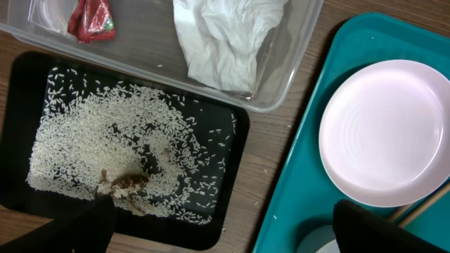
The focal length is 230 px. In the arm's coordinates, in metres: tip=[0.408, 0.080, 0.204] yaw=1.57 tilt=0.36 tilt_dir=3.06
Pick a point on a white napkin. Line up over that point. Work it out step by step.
White napkin: at (223, 27)
Where the gripper would land: (220, 137)
Gap right in the image ≈ 0.003 m
Gap up in the image ≈ 0.130 m
Image right, in the arm's axes = (cos(yaw), sin(yaw)) = (cos(1.57), sin(1.57)) = (0.001, 1.000)
Image up, in the arm's axes = (-sin(yaw), cos(yaw)) = (-1.000, 0.001)
Move = gap right × image right + gap up × image up = 0.003 × (0.001, 1.000) + 0.130 × (-1.000, 0.001) = (-0.130, 0.003) m
New position = tip + move = (0.408, 0.080) + (-0.130, 0.003) = (0.278, 0.083) m
Distance to move = √((-0.130)² + 0.003²) = 0.130 m
Lined up before the move (within 0.02 m)? 0.130 ≥ 0.02, so no
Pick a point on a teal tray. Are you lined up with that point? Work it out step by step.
Teal tray: at (375, 39)
Where the gripper would land: (220, 137)
Gap right in the image ≈ 0.199 m
Gap up in the image ≈ 0.130 m
Image right, in the arm's axes = (cos(yaw), sin(yaw)) = (cos(1.57), sin(1.57)) = (0.001, 1.000)
Image up, in the arm's axes = (-sin(yaw), cos(yaw)) = (-1.000, 0.001)
Move = gap right × image right + gap up × image up = 0.199 × (0.001, 1.000) + 0.130 × (-1.000, 0.001) = (-0.130, 0.199) m
New position = tip + move = (0.408, 0.080) + (-0.130, 0.199) = (0.278, 0.279) m
Distance to move = √((-0.130)² + 0.199²) = 0.238 m
Lined up (within 0.02 m)? 0.238 ≥ 0.02, so no
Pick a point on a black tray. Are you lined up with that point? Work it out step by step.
Black tray: at (46, 204)
Where the gripper would land: (220, 137)
Gap right in the image ≈ -0.234 m
Gap up in the image ≈ -0.091 m
Image right, in the arm's axes = (cos(yaw), sin(yaw)) = (cos(1.57), sin(1.57)) = (0.001, 1.000)
Image up, in the arm's axes = (-sin(yaw), cos(yaw)) = (-1.000, 0.001)
Move = gap right × image right + gap up × image up = -0.234 × (0.001, 1.000) + (-0.091) × (-1.000, 0.001) = (0.091, -0.234) m
New position = tip + move = (0.408, 0.080) + (0.091, -0.234) = (0.499, -0.154) m
Distance to move = √(0.091² + (-0.234)²) = 0.251 m
Lined up (within 0.02 m)? 0.251 ≥ 0.02, so no
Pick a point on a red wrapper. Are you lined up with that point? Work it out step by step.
Red wrapper: at (91, 24)
Where the gripper would land: (220, 137)
Gap right in the image ≈ -0.149 m
Gap up in the image ≈ 0.134 m
Image right, in the arm's axes = (cos(yaw), sin(yaw)) = (cos(1.57), sin(1.57)) = (0.001, 1.000)
Image up, in the arm's axes = (-sin(yaw), cos(yaw)) = (-1.000, 0.001)
Move = gap right × image right + gap up × image up = -0.149 × (0.001, 1.000) + 0.134 × (-1.000, 0.001) = (-0.134, -0.149) m
New position = tip + move = (0.408, 0.080) + (-0.134, -0.149) = (0.274, -0.069) m
Distance to move = √((-0.134)² + (-0.149)²) = 0.200 m
Lined up (within 0.02 m)? 0.200 ≥ 0.02, so no
